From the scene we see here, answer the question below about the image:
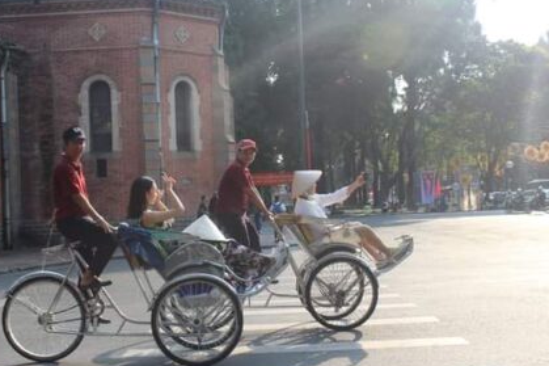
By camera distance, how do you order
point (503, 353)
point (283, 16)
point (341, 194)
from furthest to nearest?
point (283, 16)
point (341, 194)
point (503, 353)

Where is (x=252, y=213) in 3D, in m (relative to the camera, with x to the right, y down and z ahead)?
(-0.91, 1.23, 31.80)

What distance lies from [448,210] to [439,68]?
12.9m

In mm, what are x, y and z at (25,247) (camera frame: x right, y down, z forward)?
(-8297, 2140, 25728)

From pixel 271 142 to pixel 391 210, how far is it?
13.1 m

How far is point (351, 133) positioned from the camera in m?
49.9

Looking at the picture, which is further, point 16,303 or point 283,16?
point 283,16

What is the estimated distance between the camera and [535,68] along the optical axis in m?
59.3

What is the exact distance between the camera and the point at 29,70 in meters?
26.2

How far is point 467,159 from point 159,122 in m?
57.6

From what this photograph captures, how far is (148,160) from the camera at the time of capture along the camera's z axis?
2569 centimetres

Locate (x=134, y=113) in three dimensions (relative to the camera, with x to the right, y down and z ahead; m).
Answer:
(-4.73, -2.34, 26.14)

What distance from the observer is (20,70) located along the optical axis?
85.8ft

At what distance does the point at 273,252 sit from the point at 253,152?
115cm

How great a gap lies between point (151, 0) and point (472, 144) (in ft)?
153

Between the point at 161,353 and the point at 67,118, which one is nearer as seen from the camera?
the point at 161,353

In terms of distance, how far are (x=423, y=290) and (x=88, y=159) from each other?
17.3 m

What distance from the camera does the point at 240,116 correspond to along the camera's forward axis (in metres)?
43.5

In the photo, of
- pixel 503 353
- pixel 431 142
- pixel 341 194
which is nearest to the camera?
pixel 503 353

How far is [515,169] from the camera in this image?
7645 centimetres

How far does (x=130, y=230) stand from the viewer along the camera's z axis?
7.00 meters

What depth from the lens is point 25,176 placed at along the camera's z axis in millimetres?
26248

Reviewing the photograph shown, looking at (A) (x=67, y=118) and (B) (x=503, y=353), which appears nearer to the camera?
(B) (x=503, y=353)
